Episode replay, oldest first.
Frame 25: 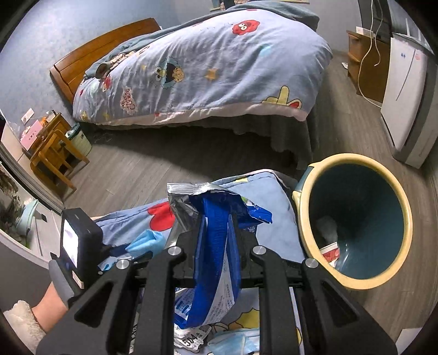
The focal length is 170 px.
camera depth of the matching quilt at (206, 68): 409 millimeters
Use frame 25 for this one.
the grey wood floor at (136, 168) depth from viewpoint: 832 millimeters
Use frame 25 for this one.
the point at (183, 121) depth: 555 millimeters
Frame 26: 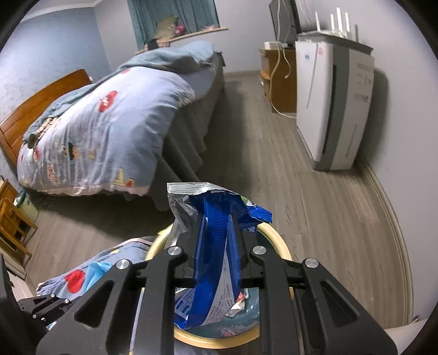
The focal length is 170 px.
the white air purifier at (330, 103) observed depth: 469 millimeters
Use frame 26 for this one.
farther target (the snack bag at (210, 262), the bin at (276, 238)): the bin
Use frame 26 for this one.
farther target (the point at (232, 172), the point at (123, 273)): the point at (232, 172)
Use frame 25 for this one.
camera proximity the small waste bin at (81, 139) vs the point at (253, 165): the point at (253, 165)
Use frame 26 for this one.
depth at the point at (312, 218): 538 millimeters
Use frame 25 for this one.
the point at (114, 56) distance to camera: 907 millimeters
